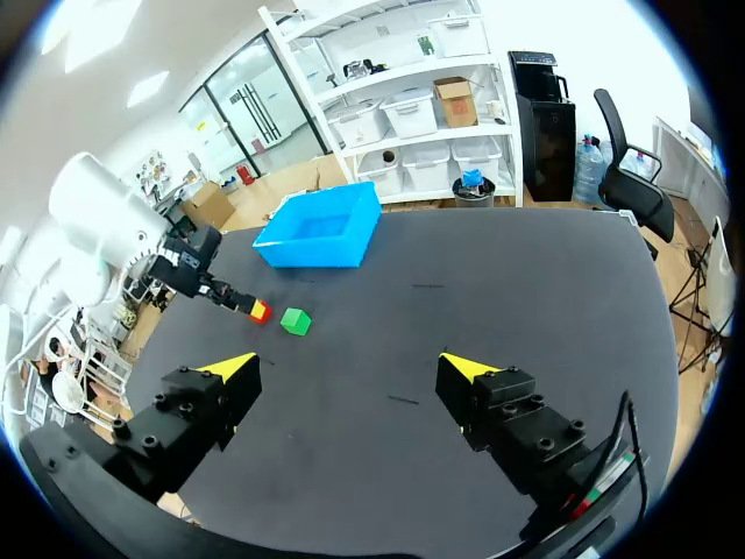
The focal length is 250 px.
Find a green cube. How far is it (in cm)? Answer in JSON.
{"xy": [297, 323], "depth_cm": 34.8}
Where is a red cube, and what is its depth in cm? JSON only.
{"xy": [262, 310], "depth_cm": 39.1}
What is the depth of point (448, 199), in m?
1.560
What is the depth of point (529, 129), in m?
1.015
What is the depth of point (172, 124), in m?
3.156
